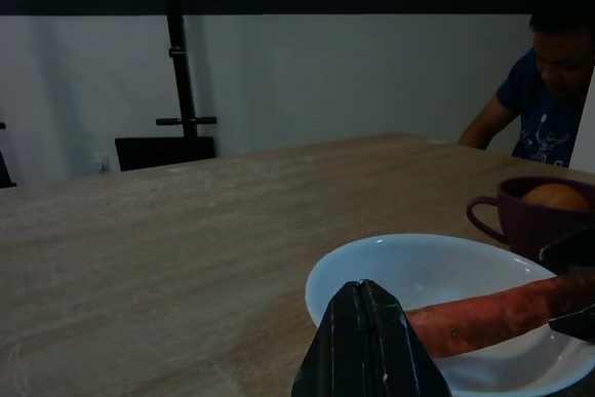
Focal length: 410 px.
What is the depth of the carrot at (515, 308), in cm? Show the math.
Real span ≈ 2.4 cm
Edges: (511, 289), (522, 334)
Apparent span = sqrt((522 - 511)^2 + (334 - 289)^2) = 46 px
Distance from the camera = focal length * real span / apparent span = 410 * 2.4 / 46 = 21.4 cm
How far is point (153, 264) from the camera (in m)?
0.36
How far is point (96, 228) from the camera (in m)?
0.44
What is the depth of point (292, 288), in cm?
32.9
